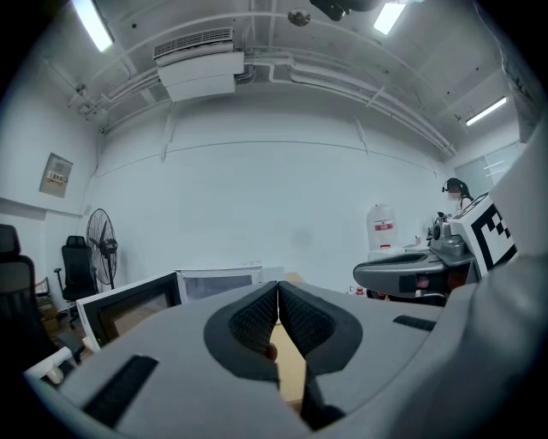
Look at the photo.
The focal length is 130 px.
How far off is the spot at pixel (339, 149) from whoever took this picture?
It's 136.2cm away.
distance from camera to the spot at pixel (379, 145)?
Maybe 147.4cm.
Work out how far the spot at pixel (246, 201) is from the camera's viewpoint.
Approximately 116.7cm.
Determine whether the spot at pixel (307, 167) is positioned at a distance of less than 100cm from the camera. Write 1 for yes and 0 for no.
0
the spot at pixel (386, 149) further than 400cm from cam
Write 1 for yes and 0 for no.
0
